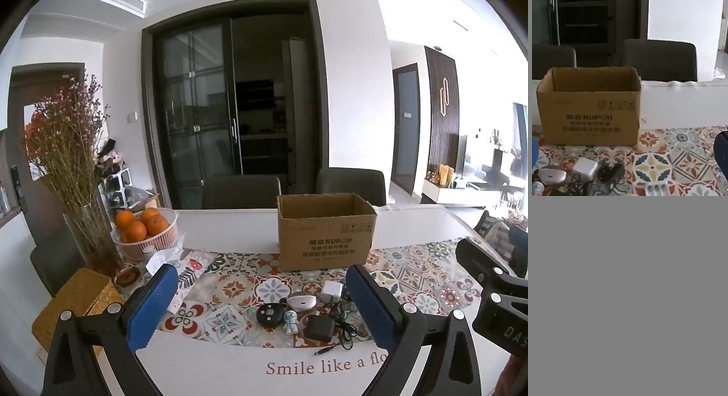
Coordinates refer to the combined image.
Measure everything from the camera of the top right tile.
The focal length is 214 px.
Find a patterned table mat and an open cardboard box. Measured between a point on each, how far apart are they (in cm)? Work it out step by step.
Patterned table mat: at (691, 145), depth ≈ 50.5 cm
Open cardboard box: at (589, 107), depth ≈ 44.9 cm
Offset in the image plane ≈ 27.0 cm
Depth offset = 50.5 - 44.9 = 5.6 cm
Total distance = √(offset in the image plane² + depth offset²) = √(27.0² + 5.6²) = 27.6 cm
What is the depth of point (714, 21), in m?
1.570
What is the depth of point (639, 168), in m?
0.438
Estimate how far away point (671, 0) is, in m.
1.505
